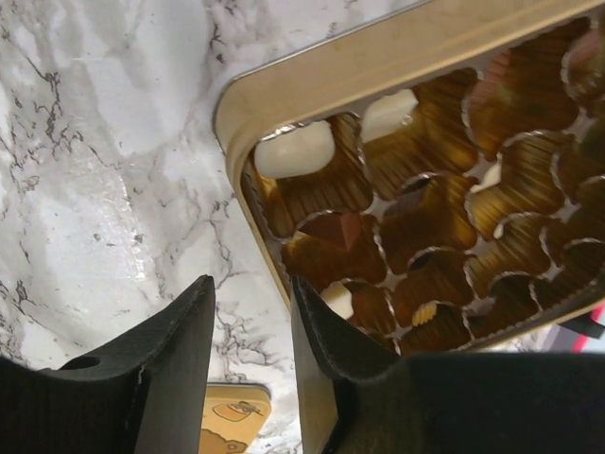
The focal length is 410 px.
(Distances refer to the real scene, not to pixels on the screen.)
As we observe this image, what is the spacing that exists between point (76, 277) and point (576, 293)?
0.939ft

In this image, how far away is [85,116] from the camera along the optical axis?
163 millimetres

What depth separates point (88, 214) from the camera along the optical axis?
0.617 feet

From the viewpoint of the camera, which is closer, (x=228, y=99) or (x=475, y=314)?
(x=228, y=99)

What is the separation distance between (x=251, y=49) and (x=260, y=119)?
5.1cm

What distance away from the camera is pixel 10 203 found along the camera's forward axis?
6.86 inches

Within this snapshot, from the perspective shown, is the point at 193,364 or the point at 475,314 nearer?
the point at 193,364

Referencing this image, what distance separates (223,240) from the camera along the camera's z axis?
0.219 m

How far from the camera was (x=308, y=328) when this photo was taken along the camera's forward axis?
0.308 feet

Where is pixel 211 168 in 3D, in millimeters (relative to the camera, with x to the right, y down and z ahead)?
(-44, -28, 193)

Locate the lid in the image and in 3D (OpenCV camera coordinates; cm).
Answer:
[235, 411], at (-5.0, 13.9, 30.2)

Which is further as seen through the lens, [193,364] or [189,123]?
[189,123]

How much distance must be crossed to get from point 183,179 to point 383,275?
0.340 feet

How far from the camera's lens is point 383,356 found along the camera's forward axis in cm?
7.9

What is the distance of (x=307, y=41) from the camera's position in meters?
0.172

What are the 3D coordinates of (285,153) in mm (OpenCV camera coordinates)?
(-7, -30, 168)

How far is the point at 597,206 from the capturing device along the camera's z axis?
0.217 m

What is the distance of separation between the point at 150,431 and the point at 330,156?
129 mm
